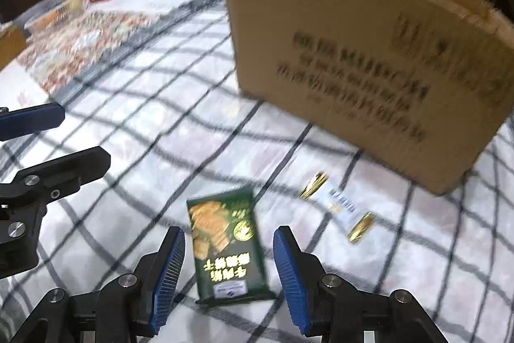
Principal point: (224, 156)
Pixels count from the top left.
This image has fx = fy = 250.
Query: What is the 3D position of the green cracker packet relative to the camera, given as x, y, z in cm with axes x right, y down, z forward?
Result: (0.1, 7.1, 15.3)
